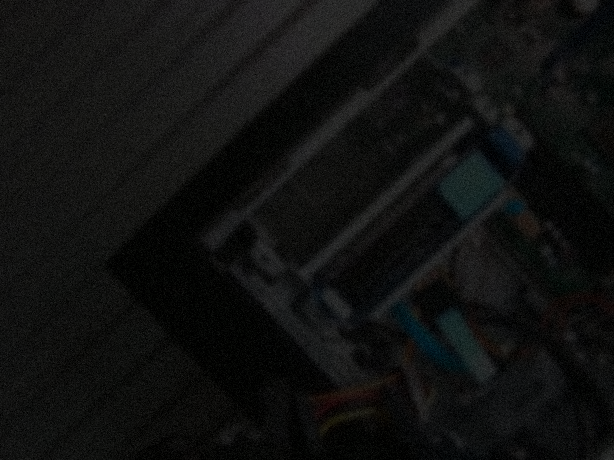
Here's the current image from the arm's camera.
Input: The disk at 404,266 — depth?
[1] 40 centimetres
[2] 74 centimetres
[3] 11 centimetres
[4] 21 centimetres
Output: 4
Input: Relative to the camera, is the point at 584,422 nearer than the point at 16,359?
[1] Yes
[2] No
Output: 1
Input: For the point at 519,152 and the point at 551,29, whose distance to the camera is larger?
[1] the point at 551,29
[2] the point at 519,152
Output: 1
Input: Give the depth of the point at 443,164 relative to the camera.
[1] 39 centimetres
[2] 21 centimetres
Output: 2
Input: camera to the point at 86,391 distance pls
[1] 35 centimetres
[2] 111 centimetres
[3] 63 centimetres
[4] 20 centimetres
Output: 1
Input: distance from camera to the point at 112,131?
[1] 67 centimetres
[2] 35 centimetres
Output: 2
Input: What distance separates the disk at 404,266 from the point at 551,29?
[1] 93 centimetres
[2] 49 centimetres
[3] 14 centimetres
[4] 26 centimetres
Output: 4
